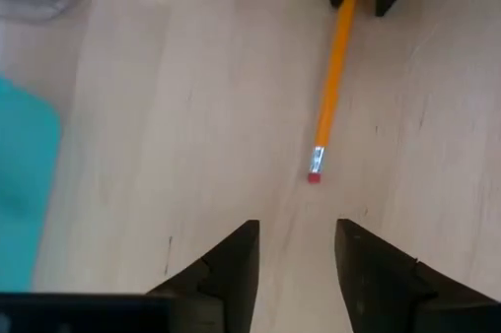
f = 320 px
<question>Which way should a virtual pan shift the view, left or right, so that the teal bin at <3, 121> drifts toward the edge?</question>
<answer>Right.</answer>
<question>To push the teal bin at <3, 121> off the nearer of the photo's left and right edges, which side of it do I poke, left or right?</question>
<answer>Right.</answer>
